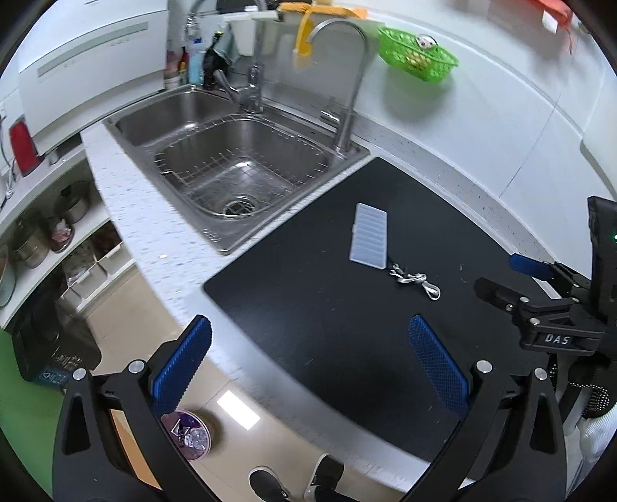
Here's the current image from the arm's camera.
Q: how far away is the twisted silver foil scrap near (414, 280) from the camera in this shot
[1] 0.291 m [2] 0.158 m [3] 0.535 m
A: 1
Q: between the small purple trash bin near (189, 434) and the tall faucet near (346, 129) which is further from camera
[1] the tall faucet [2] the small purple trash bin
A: 2
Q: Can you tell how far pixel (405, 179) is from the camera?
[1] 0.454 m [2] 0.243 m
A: 1
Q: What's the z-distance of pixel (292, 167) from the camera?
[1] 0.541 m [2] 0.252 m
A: 1
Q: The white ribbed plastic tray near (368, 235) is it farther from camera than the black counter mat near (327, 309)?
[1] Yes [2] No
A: 1
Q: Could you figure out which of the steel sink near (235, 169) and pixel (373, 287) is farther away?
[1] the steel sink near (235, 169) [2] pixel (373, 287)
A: 1
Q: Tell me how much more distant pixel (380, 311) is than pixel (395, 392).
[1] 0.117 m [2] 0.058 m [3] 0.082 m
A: 2
